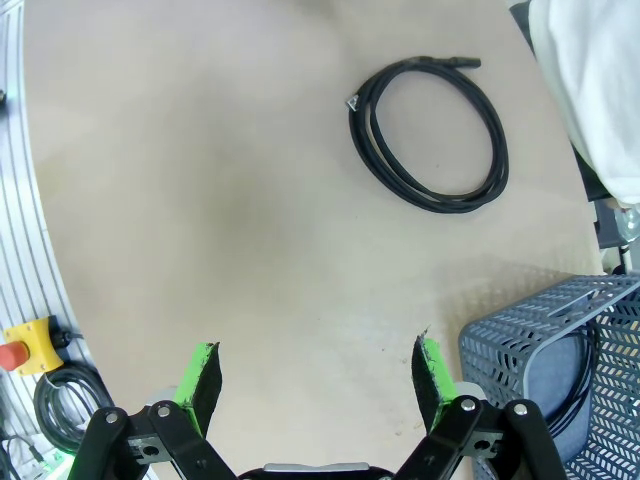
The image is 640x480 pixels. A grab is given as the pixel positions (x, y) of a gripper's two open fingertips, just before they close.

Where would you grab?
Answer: [[464, 181], [484, 215]]

